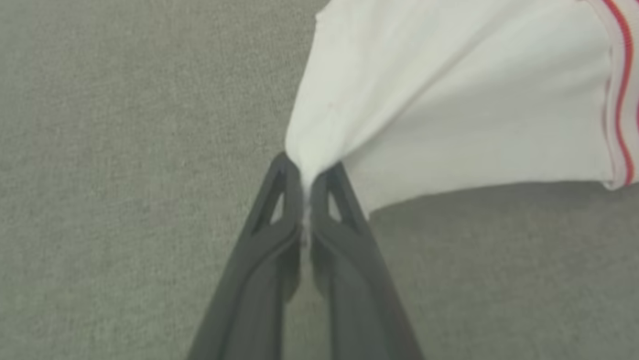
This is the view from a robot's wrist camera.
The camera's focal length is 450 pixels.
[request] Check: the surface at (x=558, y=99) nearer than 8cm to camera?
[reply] No
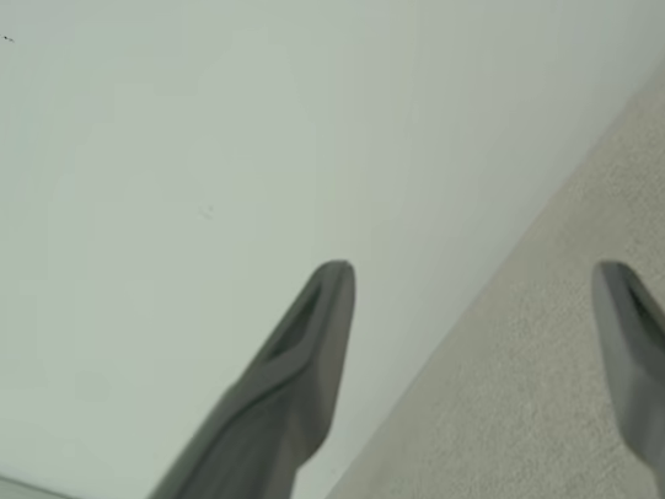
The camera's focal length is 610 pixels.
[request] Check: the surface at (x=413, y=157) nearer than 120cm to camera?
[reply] Yes
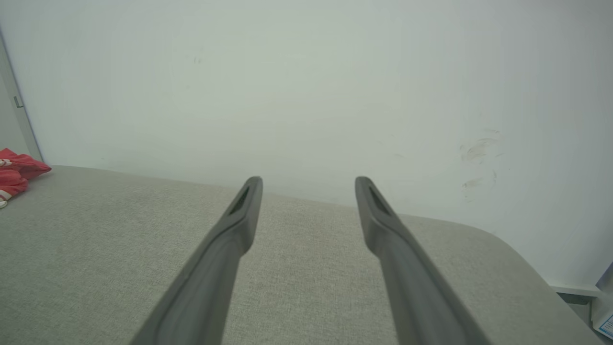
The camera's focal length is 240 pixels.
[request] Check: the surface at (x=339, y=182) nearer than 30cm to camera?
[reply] No
